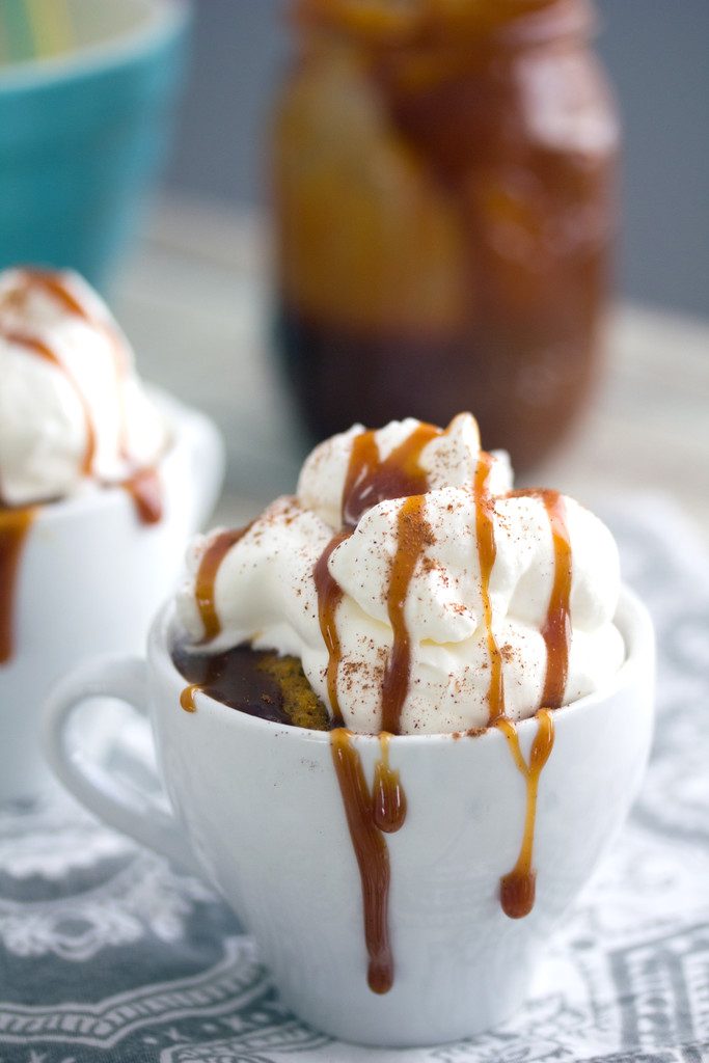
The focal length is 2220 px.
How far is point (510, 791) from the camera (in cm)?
37.6
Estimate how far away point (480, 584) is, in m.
0.38
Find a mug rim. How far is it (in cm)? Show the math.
Position in the image: (624, 677)
Endpoints: (152, 669), (650, 669)
Apparent size = 650 - 152 = 498 px
Real size ≈ 8.9 cm
Distance from the camera = focal length × real size / apparent size = 2220 × 8.9 / 498 = 39.7 cm
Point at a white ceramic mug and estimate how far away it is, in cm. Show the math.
Position in the image: (436, 850)
Endpoints: (57, 773), (593, 864)
Apparent size = √((593 - 57)² + (864 - 773)²) = 544 px
Real size ≈ 9.5 cm
Distance from the camera = focal length × real size / apparent size = 2220 × 9.5 / 544 = 38.8 cm
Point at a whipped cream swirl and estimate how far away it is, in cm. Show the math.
Position in the image: (416, 582)
Endpoints: (190, 557), (615, 605)
Apparent size = √((615 - 190)² + (605 - 557)²) = 428 px
Real size ≈ 7.4 cm
Distance from the camera = focal length × real size / apparent size = 2220 × 7.4 / 428 = 38.4 cm
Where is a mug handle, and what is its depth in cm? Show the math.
Position in the image: (96, 777)
Endpoints: (75, 672), (189, 872)
Apparent size = √((189 - 75)² + (872 - 672)²) = 230 px
Real size ≈ 4.4 cm
Distance from the camera = focal length × real size / apparent size = 2220 × 4.4 / 230 = 42.5 cm
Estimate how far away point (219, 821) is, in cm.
39.2
